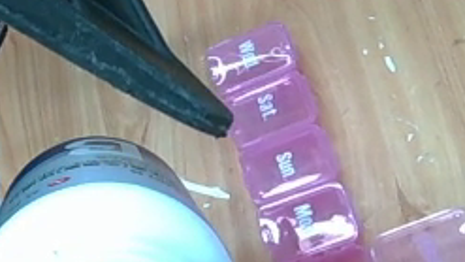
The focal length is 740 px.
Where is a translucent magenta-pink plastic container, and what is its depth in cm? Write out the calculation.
Position in the image: (281, 104)
Endpoints: (260, 83), (279, 137)
Size in the image = sqrt((279 - 260)^2 + (137 - 83)^2) = 57 px
Physical size: about 2.7 cm
Depth = focal length * physical size / size in the image = 740 * 2.7 / 57 = 35.1 cm
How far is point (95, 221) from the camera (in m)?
0.122
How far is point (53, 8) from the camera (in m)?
0.147
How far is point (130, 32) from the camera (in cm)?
16.6
